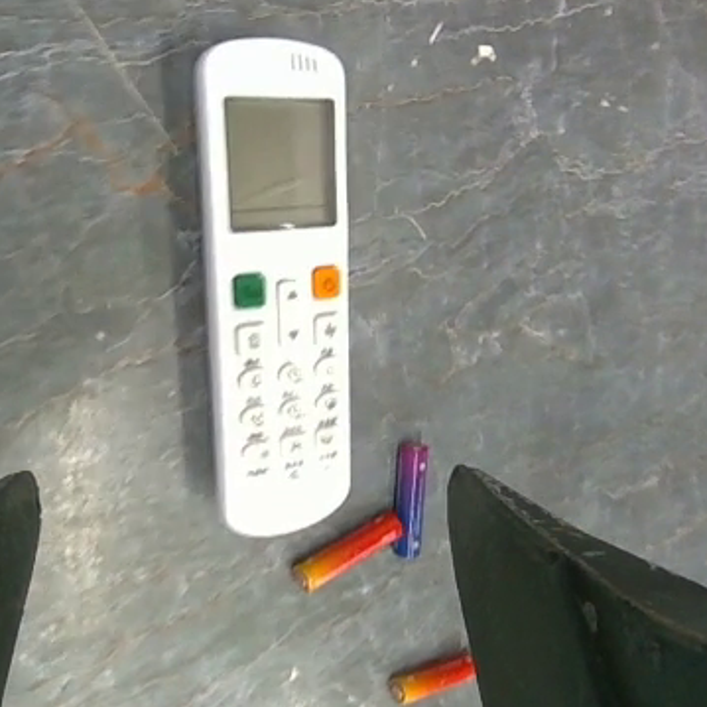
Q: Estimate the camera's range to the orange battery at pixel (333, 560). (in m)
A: 0.273 metres or so.
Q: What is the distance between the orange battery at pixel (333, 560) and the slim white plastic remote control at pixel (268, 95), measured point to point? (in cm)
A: I'd say 15.6 centimetres.
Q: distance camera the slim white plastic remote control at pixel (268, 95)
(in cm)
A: Depth: 21.2 centimetres.
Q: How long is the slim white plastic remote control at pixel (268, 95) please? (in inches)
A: Roughly 5.7 inches at its longest.
